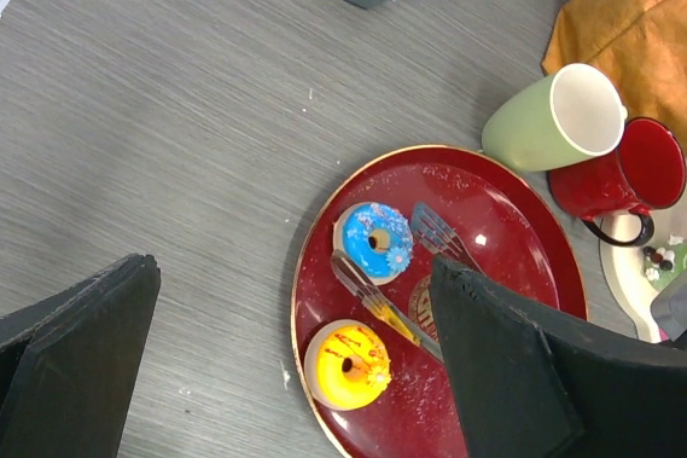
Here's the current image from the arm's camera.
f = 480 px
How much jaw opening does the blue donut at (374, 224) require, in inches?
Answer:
around 2.3 inches
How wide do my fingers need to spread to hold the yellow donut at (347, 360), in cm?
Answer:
around 6.6 centimetres
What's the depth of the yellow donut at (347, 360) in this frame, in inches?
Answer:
around 15.1 inches
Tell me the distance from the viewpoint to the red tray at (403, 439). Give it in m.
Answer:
around 0.397 metres
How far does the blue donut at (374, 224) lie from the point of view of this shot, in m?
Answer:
around 0.388 metres
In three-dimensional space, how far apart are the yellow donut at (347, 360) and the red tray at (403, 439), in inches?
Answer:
around 3.5 inches
